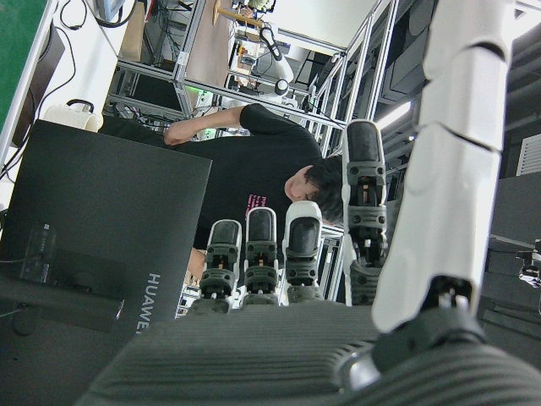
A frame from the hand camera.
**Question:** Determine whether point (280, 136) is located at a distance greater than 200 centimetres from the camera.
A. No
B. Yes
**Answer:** A

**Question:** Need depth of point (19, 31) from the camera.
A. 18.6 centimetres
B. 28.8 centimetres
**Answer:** B

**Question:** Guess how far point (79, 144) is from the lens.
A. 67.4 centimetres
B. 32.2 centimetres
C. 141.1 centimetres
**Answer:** A

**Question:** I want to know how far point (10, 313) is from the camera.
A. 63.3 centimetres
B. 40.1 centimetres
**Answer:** A

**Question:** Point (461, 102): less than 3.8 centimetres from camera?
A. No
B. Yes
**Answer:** A

